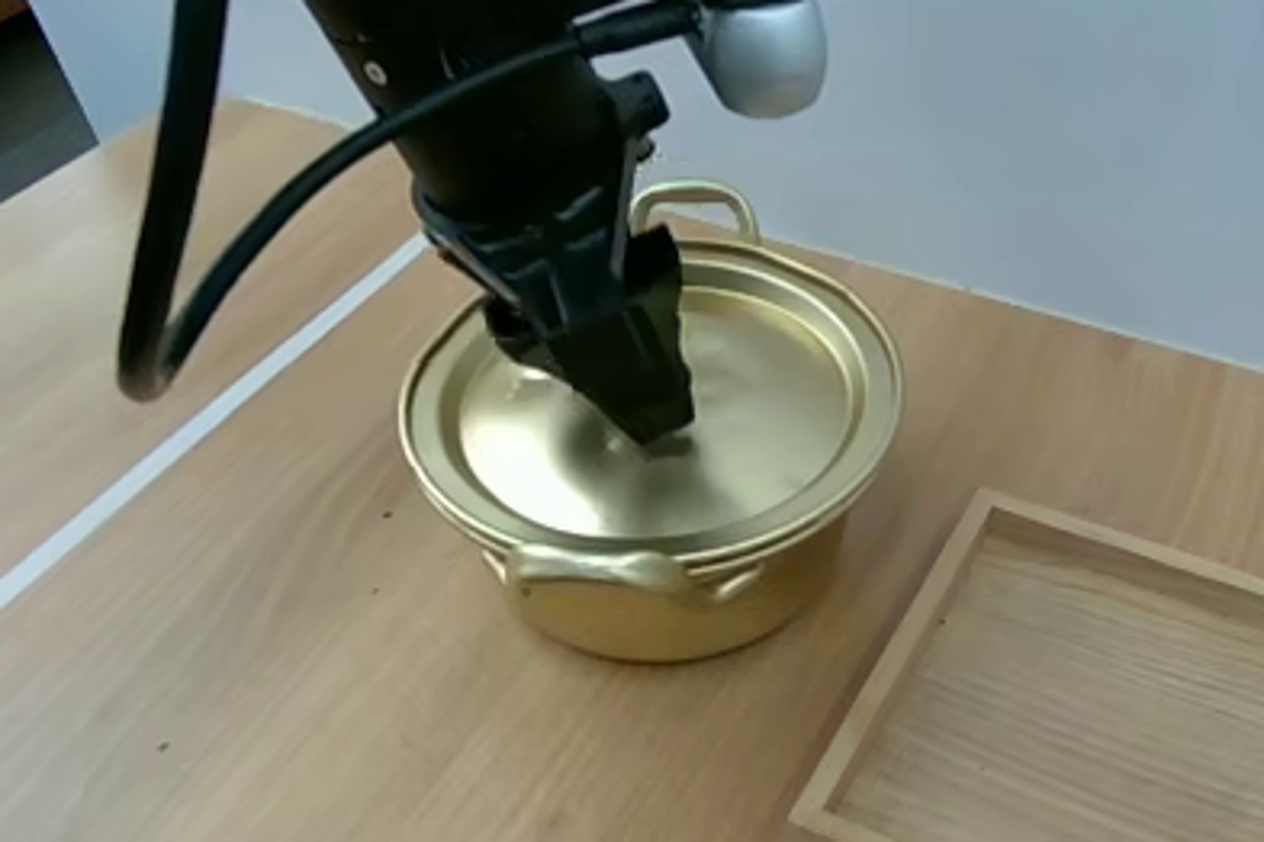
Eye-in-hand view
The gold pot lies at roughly 38 centimetres from the camera.
